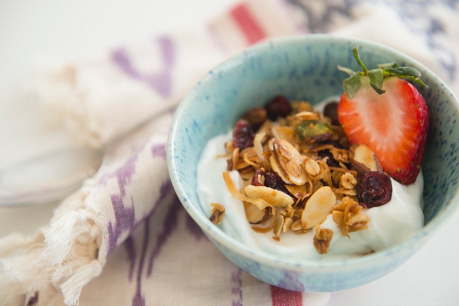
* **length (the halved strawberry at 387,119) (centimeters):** 5
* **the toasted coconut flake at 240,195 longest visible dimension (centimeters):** 2
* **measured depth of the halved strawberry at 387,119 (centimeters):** 22
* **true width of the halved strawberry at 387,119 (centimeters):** 3
